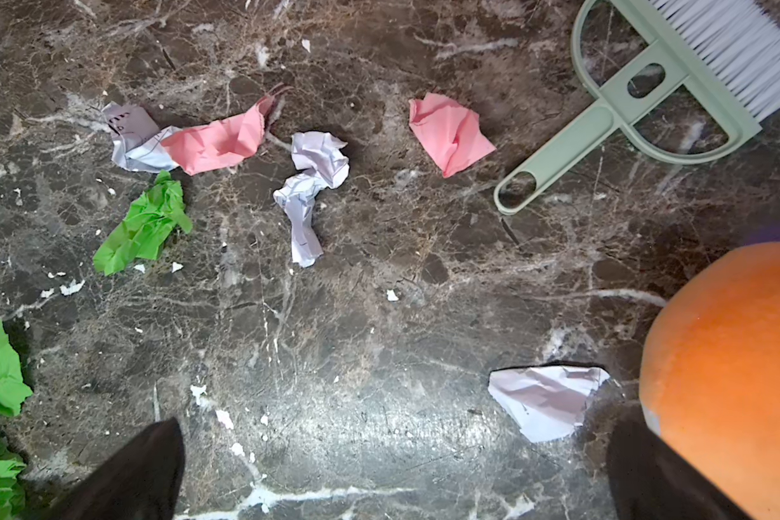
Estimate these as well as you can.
(1) Which vertical edge of the frame is not the closest one to the looped mint handle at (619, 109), right or left?
Solution: Left
(2) Cutting the print down the middle and keeping only the left piece, would you still have most of the looped mint handle?
Solution: No
